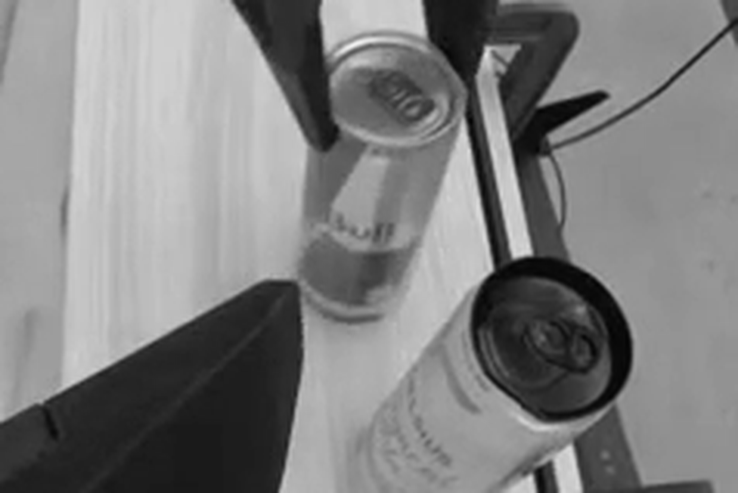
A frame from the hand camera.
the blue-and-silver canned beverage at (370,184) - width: 1.9 inches
